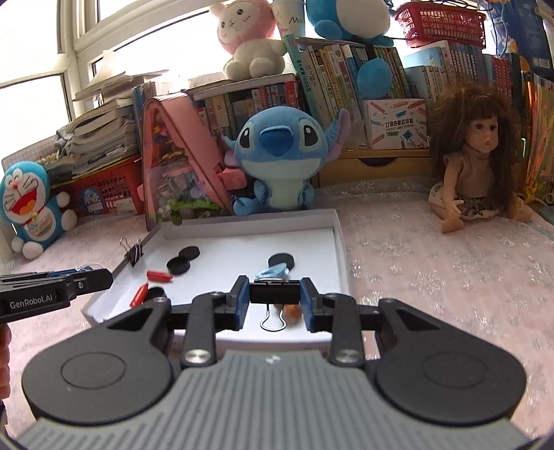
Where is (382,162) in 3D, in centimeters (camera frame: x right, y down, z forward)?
(20.8, -10.9, 45.3)

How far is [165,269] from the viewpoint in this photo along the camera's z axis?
0.352m

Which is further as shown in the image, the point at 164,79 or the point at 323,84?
the point at 164,79

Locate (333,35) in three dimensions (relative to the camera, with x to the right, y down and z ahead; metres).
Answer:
(0.119, -0.365, 0.405)

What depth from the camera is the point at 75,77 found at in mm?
609

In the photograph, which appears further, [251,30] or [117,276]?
[251,30]

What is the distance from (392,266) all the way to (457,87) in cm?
29.7

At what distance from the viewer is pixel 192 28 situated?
21.44 inches

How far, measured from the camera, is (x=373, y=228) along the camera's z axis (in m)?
0.372

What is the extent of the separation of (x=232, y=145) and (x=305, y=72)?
215mm

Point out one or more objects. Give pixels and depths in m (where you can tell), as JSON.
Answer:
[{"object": "windows", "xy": [42, 62]}, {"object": "bookshelf", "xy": [346, 73], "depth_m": 0.446}]

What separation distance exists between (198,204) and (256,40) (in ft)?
1.248

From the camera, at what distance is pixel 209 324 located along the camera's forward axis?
0.239 ft

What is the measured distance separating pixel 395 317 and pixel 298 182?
33.9 centimetres

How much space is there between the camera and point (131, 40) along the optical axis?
1.865ft

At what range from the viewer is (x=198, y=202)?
0.434m

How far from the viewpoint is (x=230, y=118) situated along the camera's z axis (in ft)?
1.631
